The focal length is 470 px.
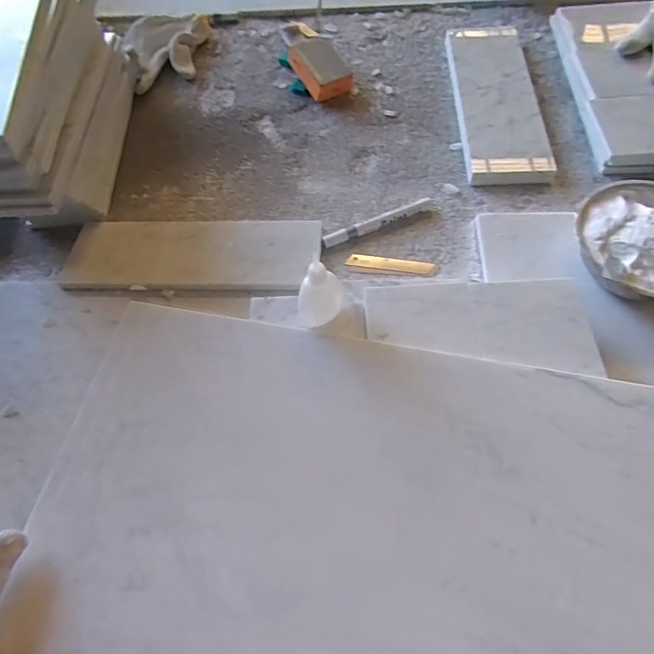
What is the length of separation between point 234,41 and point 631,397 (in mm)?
741

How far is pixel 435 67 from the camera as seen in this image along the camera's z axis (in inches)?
27.79

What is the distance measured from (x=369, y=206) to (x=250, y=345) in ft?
0.873

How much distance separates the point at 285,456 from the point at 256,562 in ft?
0.265

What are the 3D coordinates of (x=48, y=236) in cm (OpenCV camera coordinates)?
(-34.9, -11.3, 58.7)

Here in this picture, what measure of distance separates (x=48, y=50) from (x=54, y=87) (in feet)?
0.116

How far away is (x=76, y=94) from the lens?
1.789 feet

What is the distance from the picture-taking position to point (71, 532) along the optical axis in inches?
14.42

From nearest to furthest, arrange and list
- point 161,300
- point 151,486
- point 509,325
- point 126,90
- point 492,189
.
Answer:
point 151,486
point 509,325
point 161,300
point 492,189
point 126,90

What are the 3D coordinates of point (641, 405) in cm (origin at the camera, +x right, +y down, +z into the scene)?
(25.4, 6.4, 38.7)

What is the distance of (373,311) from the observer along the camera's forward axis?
45.7 cm

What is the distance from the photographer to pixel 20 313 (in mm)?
522

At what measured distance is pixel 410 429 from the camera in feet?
1.285

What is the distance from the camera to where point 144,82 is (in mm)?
709

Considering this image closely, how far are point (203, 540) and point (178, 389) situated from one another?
5.03 inches

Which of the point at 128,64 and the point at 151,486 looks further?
the point at 128,64

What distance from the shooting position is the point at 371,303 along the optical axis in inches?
18.08

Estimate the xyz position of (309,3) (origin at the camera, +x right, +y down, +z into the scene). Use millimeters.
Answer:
(-30, -536, 790)

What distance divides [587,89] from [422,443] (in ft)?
1.744

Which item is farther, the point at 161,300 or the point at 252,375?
the point at 161,300

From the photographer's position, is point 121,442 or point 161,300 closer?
point 121,442

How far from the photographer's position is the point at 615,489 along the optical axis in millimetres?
365

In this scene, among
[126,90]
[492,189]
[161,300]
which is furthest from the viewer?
[126,90]
